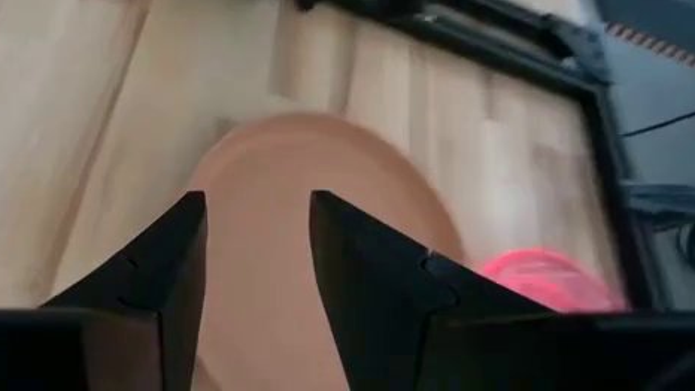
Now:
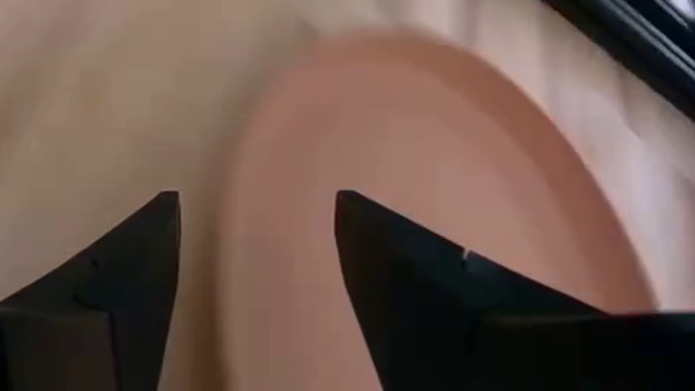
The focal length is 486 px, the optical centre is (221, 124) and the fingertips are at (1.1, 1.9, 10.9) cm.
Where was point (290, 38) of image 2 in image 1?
[213, 130]
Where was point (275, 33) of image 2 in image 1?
[203, 125]
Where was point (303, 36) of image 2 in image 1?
[221, 127]
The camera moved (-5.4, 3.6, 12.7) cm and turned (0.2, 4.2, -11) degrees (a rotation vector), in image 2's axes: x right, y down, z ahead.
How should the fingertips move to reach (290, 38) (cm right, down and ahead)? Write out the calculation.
In image 1: (213, 130)
Lens distortion: small
With the camera's turn undone = (213, 130) rotated by (-0.2, -4.2, 11) degrees = (176, 127)
Disparity in x = 176 - 290 = -114 px
Pixels from centre = 176 - 221 = -45 px
Depth = (focal length * move right - pixels from centre * move ahead) / disparity = (486 * (-5.4) - (-45) * 12.7) / (-114) = (-2624.4 - (-571.5)) / (-114) = -2052.9 / (-114) = 18.0 cm
Right of the camera = (x - centre x) * depth / focal length = (290 - 221) * 18.0 / 486 = 2.6 cm
Down from the camera = (y - centre y) * depth / focal length = (38 - 124) * 18.0 / 486 = -3.2 cm
From the fingertips = (right, down, depth) - fingertips = (2.6, -3.2, 18.0) - (1.1, 1.9, 10.9) = (1.5, -5.1, 7.1) cm
If I closed now, would that point be between the fingertips? no
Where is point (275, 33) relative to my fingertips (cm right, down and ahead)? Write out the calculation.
In image 1: (203, 125)
Lens distortion: small
With the camera's turn undone = (203, 125) rotated by (-0.2, -4.2, 11) degrees = (167, 120)
Disparity in x = 167 - 275 = -108 px
Pixels from centre = 167 - 221 = -54 px
Depth = (focal length * move right - pixels from centre * move ahead) / disparity = (486 * (-5.4) - (-54) * 12.7) / (-108) = (-2624.4 - (-685.8)) / (-108) = -1938.6 / (-108) = 17.9 cm
Right of the camera = (x - centre x) * depth / focal length = (275 - 221) * 17.9 / 486 = 2.0 cm
Down from the camera = (y - centre y) * depth / focal length = (33 - 124) * 17.9 / 486 = -3.4 cm
From the fingertips = (right, down, depth) - fingertips = (2.0, -3.4, 17.9) - (1.1, 1.9, 10.9) = (0.9, -5.3, 7.0) cm
If I closed now, would that point be between the fingertips? no
